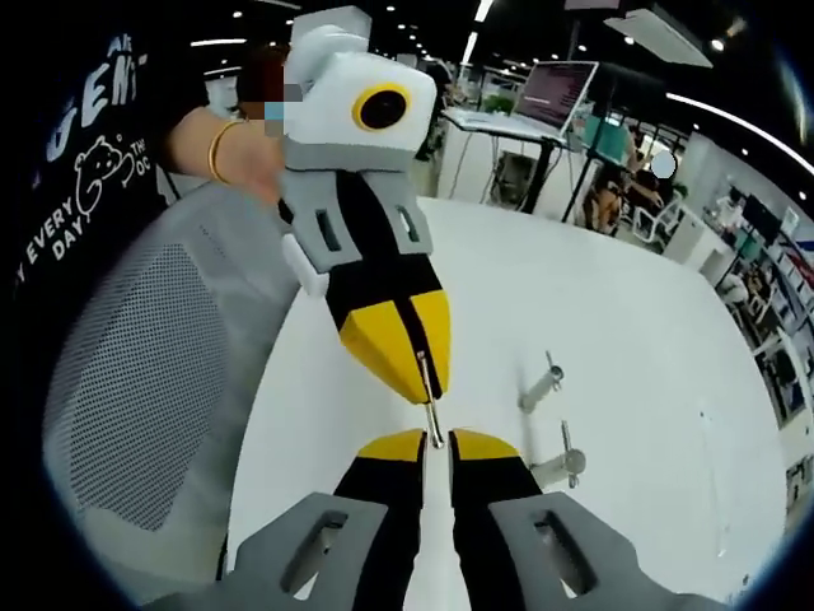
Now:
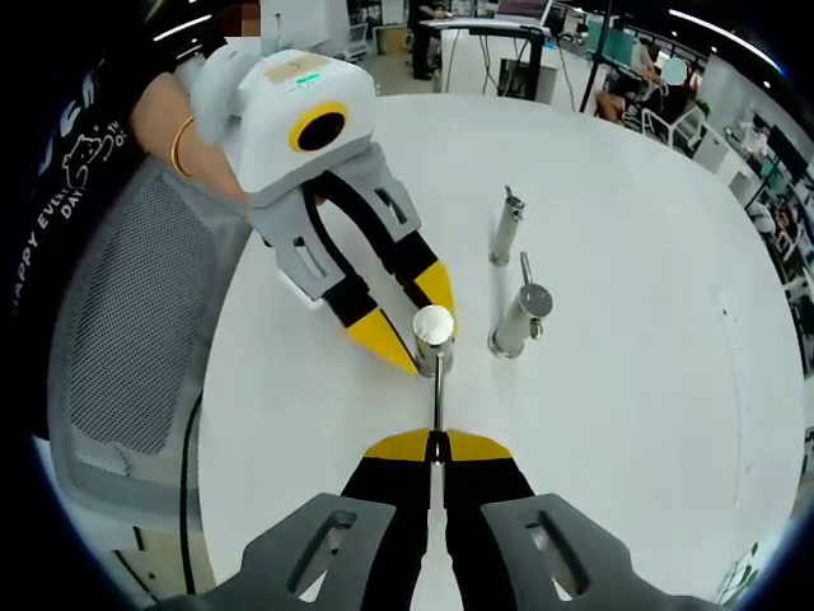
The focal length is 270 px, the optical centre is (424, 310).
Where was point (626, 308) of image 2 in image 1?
[622, 436]
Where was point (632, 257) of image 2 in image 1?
[628, 388]
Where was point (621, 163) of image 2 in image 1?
[619, 286]
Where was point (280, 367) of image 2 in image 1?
hidden
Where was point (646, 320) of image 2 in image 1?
[637, 441]
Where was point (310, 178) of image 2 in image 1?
moved
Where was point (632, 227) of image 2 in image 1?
[629, 356]
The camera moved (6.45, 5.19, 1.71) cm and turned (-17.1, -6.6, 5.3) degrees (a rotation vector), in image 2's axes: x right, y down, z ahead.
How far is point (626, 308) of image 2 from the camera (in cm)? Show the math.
Match in image 1: (622, 436)
Lens distortion: too large to triangulate
Depth by eye ≈ 19.0 cm
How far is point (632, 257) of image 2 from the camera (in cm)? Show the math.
Match in image 1: (628, 388)
Lens distortion: too large to triangulate
Depth by eye ≈ 21.4 cm
